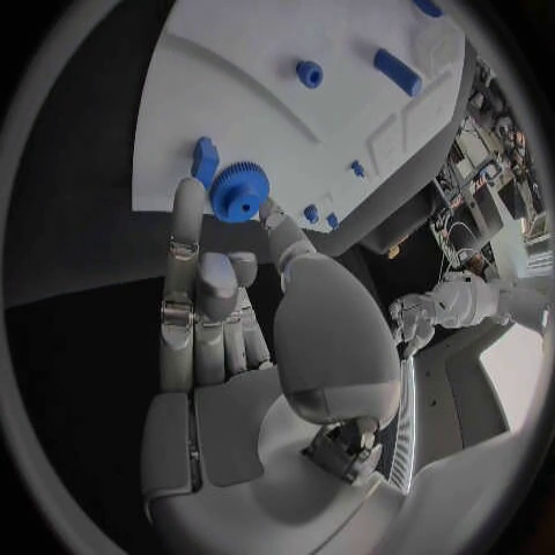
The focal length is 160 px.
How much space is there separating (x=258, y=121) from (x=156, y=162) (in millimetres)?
80

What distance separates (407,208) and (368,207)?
41.09 inches

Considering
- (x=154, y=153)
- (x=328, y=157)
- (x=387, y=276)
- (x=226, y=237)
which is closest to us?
(x=154, y=153)

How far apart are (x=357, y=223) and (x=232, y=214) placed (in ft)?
1.48

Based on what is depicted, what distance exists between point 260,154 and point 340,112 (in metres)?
0.08

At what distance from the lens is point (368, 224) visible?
531mm

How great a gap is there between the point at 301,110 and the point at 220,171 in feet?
0.26

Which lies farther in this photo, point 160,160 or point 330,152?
point 330,152

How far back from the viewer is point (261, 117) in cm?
9.4

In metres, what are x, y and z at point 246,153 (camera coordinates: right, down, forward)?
(-0.024, -0.085, 0.117)

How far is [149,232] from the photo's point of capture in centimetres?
13.8

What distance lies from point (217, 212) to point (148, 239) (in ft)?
0.31

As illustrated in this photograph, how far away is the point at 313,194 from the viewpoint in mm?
213

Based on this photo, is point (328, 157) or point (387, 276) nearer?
point (328, 157)

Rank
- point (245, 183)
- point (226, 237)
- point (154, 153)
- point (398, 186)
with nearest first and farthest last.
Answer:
point (154, 153), point (245, 183), point (226, 237), point (398, 186)

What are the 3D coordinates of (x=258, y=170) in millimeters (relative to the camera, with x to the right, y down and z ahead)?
(-15, -77, 128)

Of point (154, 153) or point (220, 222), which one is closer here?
point (154, 153)

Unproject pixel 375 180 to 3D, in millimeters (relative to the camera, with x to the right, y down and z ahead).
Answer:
(199, -152, 249)

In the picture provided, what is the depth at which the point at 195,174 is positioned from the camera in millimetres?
85

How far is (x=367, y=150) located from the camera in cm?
16.8

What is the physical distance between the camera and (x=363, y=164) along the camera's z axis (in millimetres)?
194

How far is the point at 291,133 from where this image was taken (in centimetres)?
11.7

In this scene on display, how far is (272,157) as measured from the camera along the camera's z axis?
0.433 ft
